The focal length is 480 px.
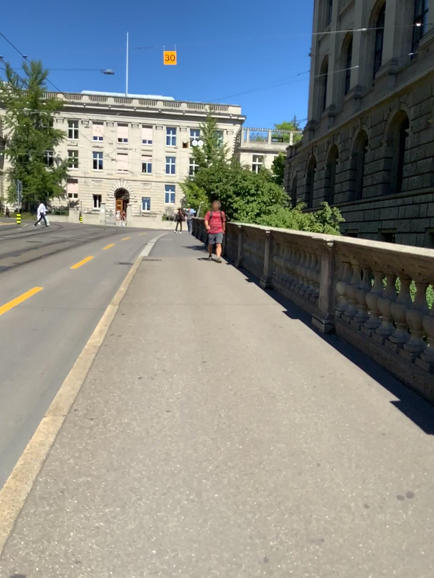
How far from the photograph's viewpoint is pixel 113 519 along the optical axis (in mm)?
2129

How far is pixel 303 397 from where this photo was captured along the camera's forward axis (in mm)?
3514

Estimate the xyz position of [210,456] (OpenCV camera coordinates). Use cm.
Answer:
(-4, 95, 270)

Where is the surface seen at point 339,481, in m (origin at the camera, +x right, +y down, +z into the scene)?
(0.62, 0.99, 2.45)

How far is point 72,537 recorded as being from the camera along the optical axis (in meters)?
2.01

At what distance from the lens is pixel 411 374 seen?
3680 millimetres

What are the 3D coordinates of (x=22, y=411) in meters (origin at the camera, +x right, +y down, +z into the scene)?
(-1.37, 0.87, 3.37)

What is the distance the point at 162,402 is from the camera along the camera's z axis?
3.38 m

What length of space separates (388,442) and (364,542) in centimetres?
93

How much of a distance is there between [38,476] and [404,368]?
9.07ft

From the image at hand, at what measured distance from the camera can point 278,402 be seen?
344cm

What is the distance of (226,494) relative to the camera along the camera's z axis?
92.0 inches

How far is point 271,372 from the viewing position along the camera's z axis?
4012mm

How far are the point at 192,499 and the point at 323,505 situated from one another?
0.62 metres

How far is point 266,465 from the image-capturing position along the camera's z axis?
103 inches

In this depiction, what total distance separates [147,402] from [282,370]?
1261 mm
